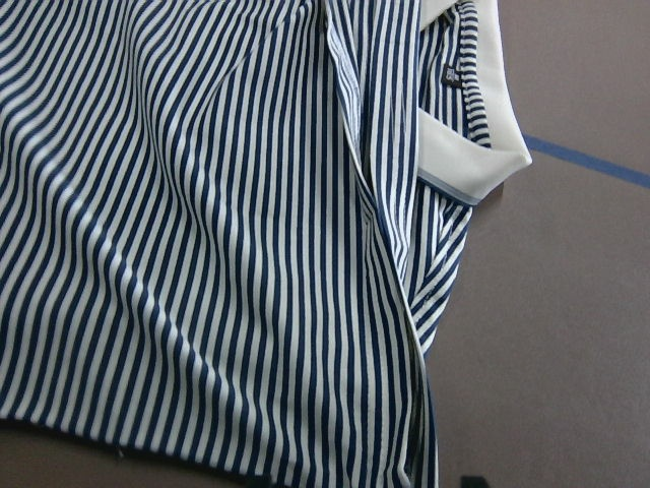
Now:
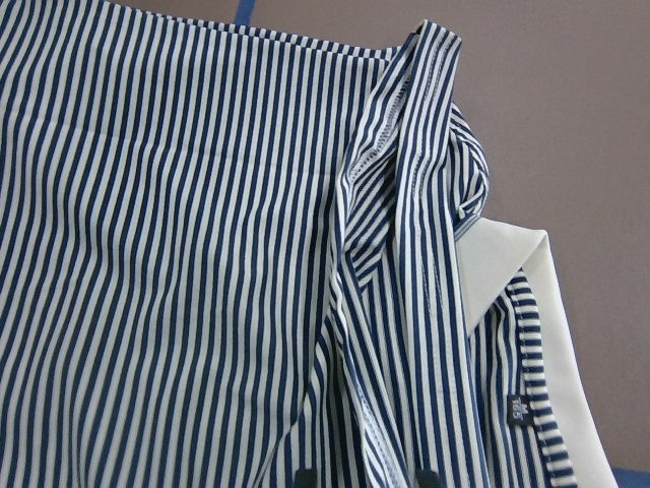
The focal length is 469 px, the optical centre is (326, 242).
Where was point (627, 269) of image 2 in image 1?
[559, 30]
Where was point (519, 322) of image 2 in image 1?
[462, 25]
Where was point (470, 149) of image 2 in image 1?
out of view
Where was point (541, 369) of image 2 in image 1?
[474, 56]
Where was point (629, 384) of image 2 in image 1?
[545, 93]
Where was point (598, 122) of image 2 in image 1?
out of view
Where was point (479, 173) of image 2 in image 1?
out of view
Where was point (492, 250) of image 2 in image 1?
out of view
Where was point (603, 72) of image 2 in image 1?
out of view
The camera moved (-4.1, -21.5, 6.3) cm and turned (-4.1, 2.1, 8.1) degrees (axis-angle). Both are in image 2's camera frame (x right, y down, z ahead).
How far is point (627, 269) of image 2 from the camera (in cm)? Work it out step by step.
Match in image 1: (559, 30)
Lens distortion: small
Corrected for the turn = (559, 30) rotated by (4.1, -2.1, -8.1) degrees = (511, -39)
Parallax in y = -39 - 269 = -308 px
Pixels from centre = -39 - 242 = -281 px
Depth = (focal length * move down - pixels from centre * move ahead) / parallax = (469 * (-21.5) - (-281) * 6.3) / (-308) = (-10083.5 - (-1770.3)) / (-308) = -8313.2 / (-308) = 27.0 cm
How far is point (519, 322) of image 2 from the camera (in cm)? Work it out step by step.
Match in image 1: (462, 25)
Lens distortion: small
Corrected for the turn = (462, 25) rotated by (4.1, -2.1, -8.1) degrees = (413, -32)
Parallax in y = -32 - 322 = -354 px
Pixels from centre = -32 - 242 = -274 px
Depth = (focal length * move down - pixels from centre * move ahead) / parallax = (469 * (-21.5) - (-274) * 6.3) / (-354) = (-10083.5 - (-1726.2)) / (-354) = -8357.3 / (-354) = 23.6 cm
